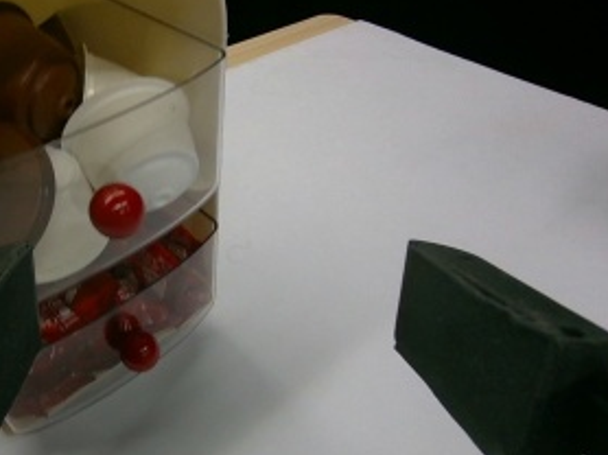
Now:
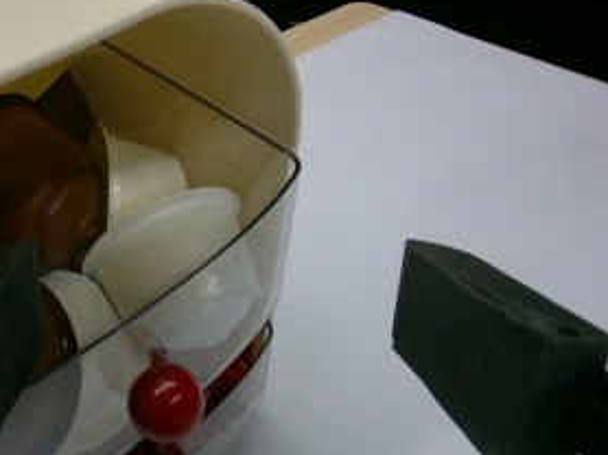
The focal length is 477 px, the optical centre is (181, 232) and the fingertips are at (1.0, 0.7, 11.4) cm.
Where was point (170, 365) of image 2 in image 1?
[119, 183]
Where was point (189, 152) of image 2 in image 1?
[146, 68]
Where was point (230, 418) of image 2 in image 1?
[184, 315]
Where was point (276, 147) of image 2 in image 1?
[204, 43]
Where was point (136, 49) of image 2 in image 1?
out of view
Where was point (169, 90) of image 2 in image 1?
[130, 17]
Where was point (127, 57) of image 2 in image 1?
out of view
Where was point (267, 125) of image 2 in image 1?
[202, 30]
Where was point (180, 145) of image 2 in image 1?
[140, 63]
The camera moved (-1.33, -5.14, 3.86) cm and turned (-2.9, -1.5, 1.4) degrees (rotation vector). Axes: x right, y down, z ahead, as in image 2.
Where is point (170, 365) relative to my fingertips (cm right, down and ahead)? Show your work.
Same point in image 1: (119, 183)
Lens distortion: small
Corrected for the turn = (119, 183) rotated by (2.9, 1.5, -1.4) degrees = (130, 160)
Parallax in y = 160 - 365 = -205 px
Pixels from centre = 160 - 232 = -72 px
Depth = (focal length * move down - pixels from centre * move ahead) / parallax = (477 * (-5.14) - (-72) * 3.86) / (-205) = (-2451.78 - (-277.92)) / (-205) = -2173.86 / (-205) = 10.6 cm
Right of the camera = (x - centre x) * depth / focal length = (170 - 181) * 10.6 / 477 = -0.2 cm
Down from the camera = (y - centre y) * depth / focal length = (365 - 232) * 10.6 / 477 = 3.0 cm
Offset = (right, down, depth) - fingertips = (-0.2, 3.0, 10.6) - (1.0, 0.7, 11.4) = (-1.2, 2.3, -0.8) cm
Between the fingers? no
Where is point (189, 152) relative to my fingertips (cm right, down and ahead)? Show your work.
Same point in image 1: (146, 68)
Lens distortion: small
Corrected for the turn = (146, 68) rotated by (2.9, 1.5, -1.4) degrees = (154, 42)
Parallax in y = 42 - 152 = -110 px
Pixels from centre = 42 - 232 = -190 px
Depth = (focal length * move down - pixels from centre * move ahead) / parallax = (477 * (-5.14) - (-190) * 3.86) / (-110) = (-2451.78 - (-733.4)) / (-110) = -1718.38 / (-110) = 15.6 cm
Right of the camera = (x - centre x) * depth / focal length = (189 - 181) * 15.6 / 477 = 0.3 cm
Down from the camera = (y - centre y) * depth / focal length = (152 - 232) * 15.6 / 477 = -2.6 cm
Offset = (right, down, depth) - fingertips = (0.3, -2.6, 15.6) - (1.0, 0.7, 11.4) = (-0.7, -3.3, 4.2) cm
Between the fingers? no
